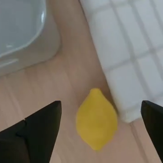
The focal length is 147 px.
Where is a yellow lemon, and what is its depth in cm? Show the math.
Position in the image: (96, 118)
Endpoints: (78, 134), (112, 104)
Apparent size = √((112 − 78)² + (134 − 104)²) = 45 px
Physical size ≈ 4.6 cm
Distance from the camera = focal length × physical size ÷ apparent size = 147 × 4.6 ÷ 45 = 15.0 cm
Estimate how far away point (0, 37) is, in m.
0.176
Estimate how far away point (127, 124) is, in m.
0.172
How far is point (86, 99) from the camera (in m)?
0.156
